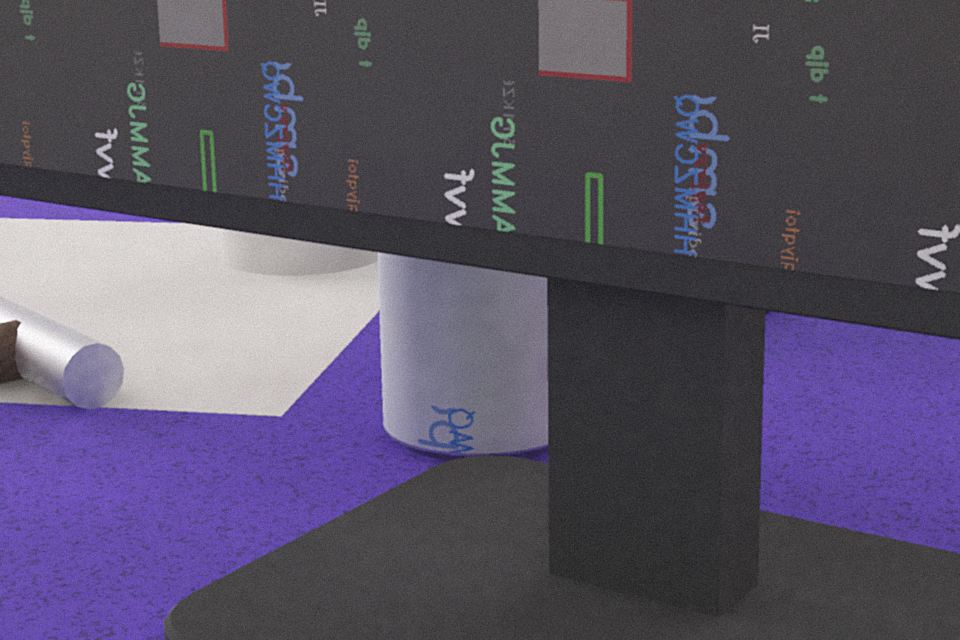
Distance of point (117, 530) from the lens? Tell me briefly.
Depth: 578 millimeters.
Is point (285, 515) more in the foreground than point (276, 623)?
No
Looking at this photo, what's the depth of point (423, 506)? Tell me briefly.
About 567 millimeters.
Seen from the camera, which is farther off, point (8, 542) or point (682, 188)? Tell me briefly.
That would be point (8, 542).
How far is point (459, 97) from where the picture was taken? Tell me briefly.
480 millimeters from the camera.
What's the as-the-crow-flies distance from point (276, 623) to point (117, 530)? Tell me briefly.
I'd say 112 millimeters.
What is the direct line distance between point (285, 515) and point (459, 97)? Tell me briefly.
About 176 millimeters apart.
